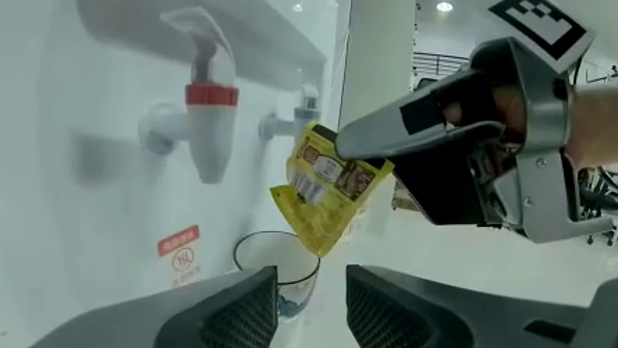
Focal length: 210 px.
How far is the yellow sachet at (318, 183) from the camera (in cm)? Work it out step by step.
True span ≈ 6.5 cm
Edges: (288, 160), (358, 213)
Span in pixels = √((358 - 288)² + (213 - 160)²) = 88 px
Depth = focal length × true span / span in pixels = 210 × 6.5 / 88 = 15.5 cm
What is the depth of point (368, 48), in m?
1.282
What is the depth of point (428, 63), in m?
5.325
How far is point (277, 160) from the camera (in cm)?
21.6
